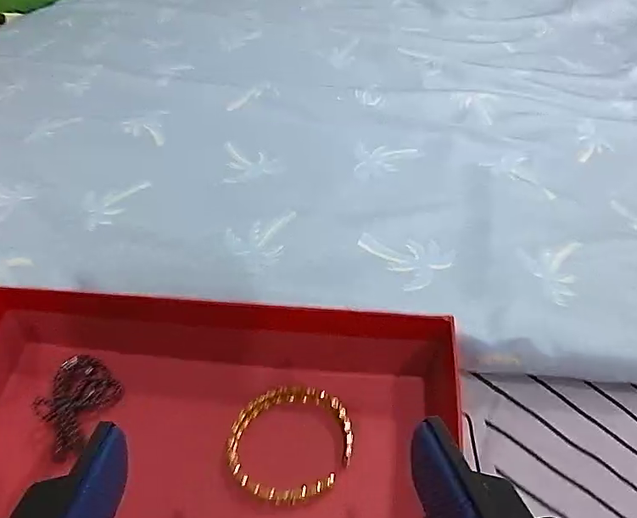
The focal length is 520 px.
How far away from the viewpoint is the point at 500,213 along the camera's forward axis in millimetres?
295

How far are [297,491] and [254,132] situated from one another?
239 millimetres

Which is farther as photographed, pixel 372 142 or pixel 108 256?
pixel 372 142

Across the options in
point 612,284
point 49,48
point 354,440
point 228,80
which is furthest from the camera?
point 49,48

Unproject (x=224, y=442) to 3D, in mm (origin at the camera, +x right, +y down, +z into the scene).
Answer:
(-43, 86, 233)

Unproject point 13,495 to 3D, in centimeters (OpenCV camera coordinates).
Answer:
(-14.8, 11.5, 20.7)

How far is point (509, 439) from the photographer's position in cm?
22.9

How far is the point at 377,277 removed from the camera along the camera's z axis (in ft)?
0.87

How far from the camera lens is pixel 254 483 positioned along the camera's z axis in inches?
8.47

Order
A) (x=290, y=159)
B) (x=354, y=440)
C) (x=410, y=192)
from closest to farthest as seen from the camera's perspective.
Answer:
(x=354, y=440)
(x=410, y=192)
(x=290, y=159)

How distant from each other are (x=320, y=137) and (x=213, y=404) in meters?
0.19

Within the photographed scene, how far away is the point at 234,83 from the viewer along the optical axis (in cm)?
41.0

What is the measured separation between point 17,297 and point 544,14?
25.09 inches

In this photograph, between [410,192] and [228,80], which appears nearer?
[410,192]

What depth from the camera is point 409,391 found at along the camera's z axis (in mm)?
250

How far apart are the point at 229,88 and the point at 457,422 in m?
0.32

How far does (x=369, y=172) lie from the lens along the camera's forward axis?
32.3cm

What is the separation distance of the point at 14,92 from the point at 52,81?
1.62 inches

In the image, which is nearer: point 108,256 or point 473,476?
point 473,476

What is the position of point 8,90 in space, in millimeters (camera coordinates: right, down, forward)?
(-304, -176, 442)

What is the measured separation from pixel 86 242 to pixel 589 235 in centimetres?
29.5

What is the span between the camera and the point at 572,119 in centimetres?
37.7

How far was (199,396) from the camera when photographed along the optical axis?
0.25 m
